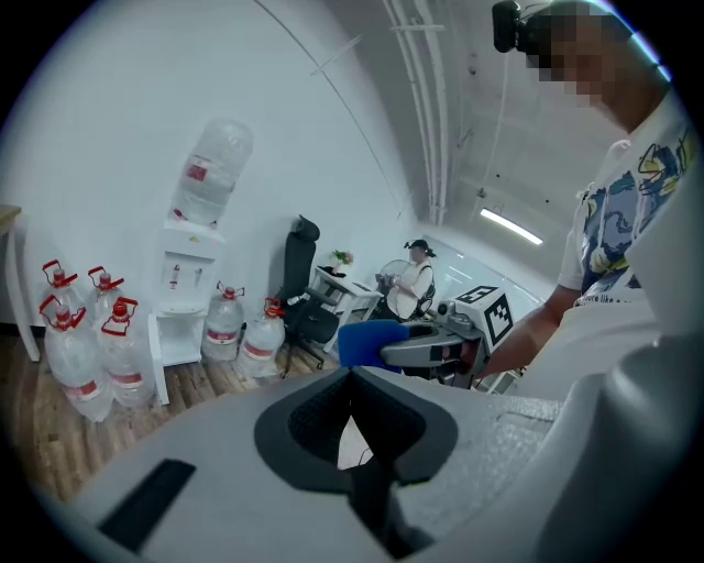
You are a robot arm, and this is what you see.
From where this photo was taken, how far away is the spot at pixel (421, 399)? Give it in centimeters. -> around 6.2 cm
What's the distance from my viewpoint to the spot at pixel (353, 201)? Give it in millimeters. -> around 1807 mm
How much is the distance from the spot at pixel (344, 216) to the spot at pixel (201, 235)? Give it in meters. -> around 1.463 m
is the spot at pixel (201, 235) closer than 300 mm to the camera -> nope
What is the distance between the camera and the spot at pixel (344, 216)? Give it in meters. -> around 1.812 m
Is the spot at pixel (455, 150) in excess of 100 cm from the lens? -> yep
